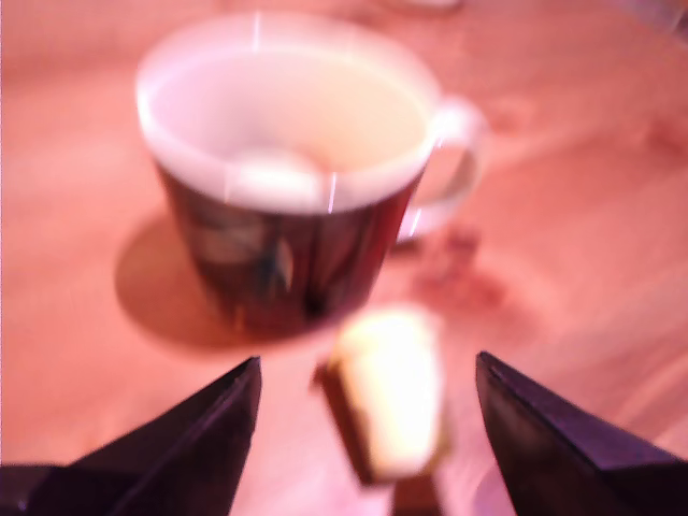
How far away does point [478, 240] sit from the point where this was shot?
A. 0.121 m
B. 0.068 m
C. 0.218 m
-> C
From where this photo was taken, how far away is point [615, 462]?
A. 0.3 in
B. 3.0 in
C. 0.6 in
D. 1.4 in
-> B
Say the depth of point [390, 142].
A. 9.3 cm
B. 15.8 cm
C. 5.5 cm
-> B
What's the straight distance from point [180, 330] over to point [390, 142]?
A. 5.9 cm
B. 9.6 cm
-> B
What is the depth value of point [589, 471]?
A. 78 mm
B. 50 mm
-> A
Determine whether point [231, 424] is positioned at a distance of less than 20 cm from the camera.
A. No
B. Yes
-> B
